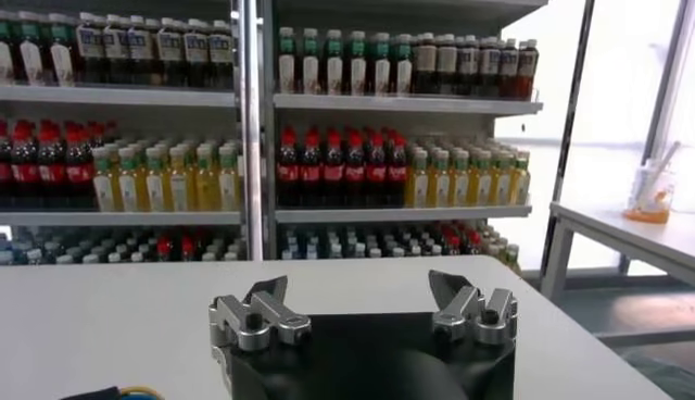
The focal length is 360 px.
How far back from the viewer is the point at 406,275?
1.956 feet

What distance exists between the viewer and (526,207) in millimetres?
1243

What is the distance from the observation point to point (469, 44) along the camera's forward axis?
3.759ft

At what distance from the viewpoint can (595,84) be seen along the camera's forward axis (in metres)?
1.813

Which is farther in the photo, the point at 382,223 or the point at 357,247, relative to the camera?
the point at 382,223

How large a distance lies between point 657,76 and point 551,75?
2.143 ft

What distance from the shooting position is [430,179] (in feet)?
3.935

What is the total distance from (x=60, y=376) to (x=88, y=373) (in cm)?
2.5

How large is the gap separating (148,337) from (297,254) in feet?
2.653

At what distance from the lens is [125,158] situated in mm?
1064

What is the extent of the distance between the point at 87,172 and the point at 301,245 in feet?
2.272

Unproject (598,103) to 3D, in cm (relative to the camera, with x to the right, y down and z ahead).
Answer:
(127.9, -51.9, 184.6)

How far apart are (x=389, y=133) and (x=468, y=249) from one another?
50.0 centimetres

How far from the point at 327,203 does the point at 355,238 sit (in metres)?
0.179

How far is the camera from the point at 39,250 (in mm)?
1115

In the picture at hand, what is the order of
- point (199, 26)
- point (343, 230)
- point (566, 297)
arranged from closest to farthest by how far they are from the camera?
point (199, 26)
point (343, 230)
point (566, 297)

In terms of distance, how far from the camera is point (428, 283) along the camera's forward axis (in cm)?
57.4

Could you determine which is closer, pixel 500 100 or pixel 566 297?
pixel 500 100

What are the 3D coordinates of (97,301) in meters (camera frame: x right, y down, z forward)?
(-0.348, 0.133, 0.487)

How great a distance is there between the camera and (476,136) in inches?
60.11

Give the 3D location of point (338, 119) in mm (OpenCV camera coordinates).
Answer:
(-53, -335, 1418)

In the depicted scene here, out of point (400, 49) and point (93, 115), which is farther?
point (93, 115)

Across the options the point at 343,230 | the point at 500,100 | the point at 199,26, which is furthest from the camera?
the point at 343,230
